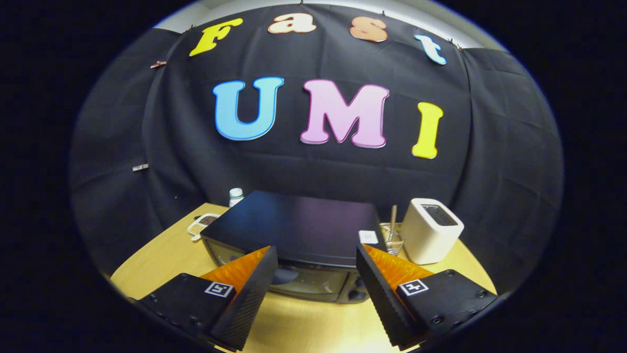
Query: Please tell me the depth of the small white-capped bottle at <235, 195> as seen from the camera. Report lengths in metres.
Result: 0.501 m
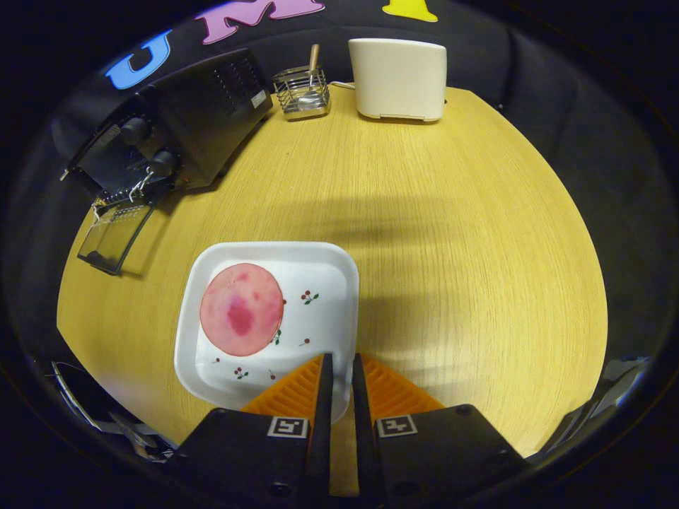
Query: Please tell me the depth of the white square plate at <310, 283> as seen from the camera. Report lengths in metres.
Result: 0.185 m
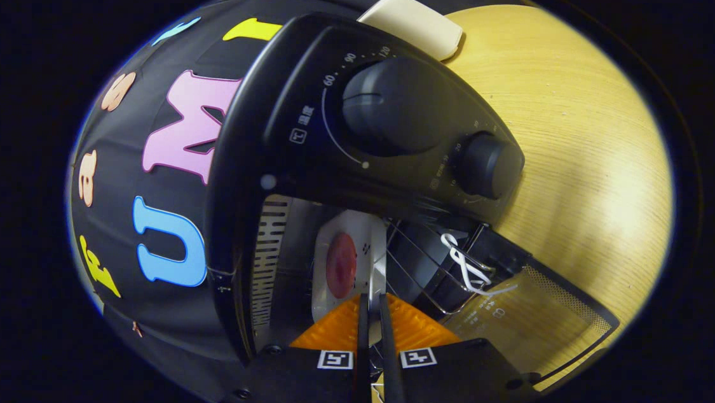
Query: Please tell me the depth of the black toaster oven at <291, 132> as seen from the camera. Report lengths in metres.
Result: 0.057 m
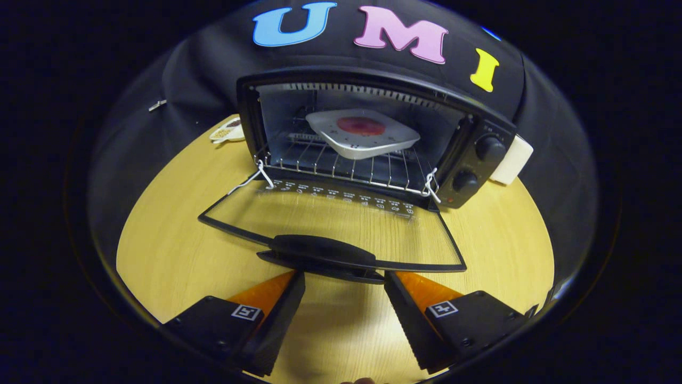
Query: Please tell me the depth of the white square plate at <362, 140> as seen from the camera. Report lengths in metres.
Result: 0.216 m
